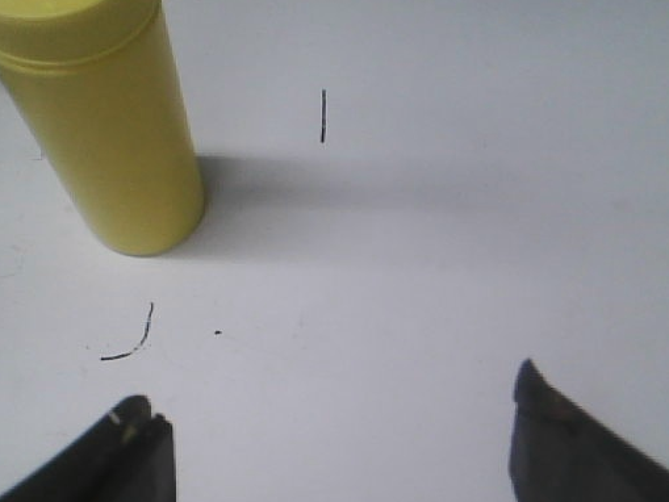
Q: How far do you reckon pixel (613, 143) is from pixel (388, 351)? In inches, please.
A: 7.8 in.
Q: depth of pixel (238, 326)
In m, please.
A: 0.333 m.
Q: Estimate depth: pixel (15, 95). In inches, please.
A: 9.0 in.
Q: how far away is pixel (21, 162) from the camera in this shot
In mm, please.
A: 364 mm.
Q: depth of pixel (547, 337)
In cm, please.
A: 34.3 cm.
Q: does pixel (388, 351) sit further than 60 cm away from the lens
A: Nope.
